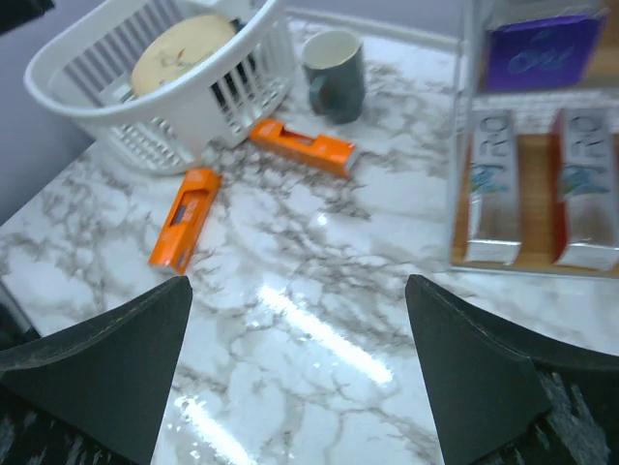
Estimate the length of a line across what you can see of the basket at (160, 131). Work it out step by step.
True size ~ 38.3 cm
Opposite edges: (26, 87), (289, 87)
Apparent size = 289 - 26 = 263 px
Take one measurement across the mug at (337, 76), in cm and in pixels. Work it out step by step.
True size ~ 7.8 cm
Opposite edges: (307, 78), (363, 75)
Apparent size = sqrt((363 - 307)**2 + (78 - 75)**2) = 56 px
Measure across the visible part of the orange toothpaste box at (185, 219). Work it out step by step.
True size ~ 4.8 cm
Opposite edges: (169, 212), (202, 226)
Apparent size = sqrt((202 - 169)**2 + (226 - 212)**2) = 36 px
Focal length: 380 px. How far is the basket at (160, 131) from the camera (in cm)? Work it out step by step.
Depth = focal length * true size / apparent size = 380 * 38.3 / 263 = 55.3 cm
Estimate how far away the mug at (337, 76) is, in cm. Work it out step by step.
Depth = focal length * true size / apparent size = 380 * 7.8 / 56 = 52.9 cm
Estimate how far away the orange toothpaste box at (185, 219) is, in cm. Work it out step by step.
Depth = focal length * true size / apparent size = 380 * 4.8 / 36 = 50.7 cm
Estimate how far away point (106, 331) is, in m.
0.091
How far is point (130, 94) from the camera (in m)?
0.678
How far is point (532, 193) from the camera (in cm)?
43.1
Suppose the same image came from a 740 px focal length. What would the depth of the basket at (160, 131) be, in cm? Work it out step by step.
Depth = focal length * true size / apparent size = 740 * 38.3 / 263 = 107.8 cm
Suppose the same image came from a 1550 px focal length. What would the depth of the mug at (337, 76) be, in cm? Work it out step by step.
Depth = focal length * true size / apparent size = 1550 * 7.8 / 56 = 215.9 cm
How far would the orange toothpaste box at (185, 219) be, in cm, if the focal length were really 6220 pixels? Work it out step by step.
Depth = focal length * true size / apparent size = 6220 * 4.8 / 36 = 829.3 cm
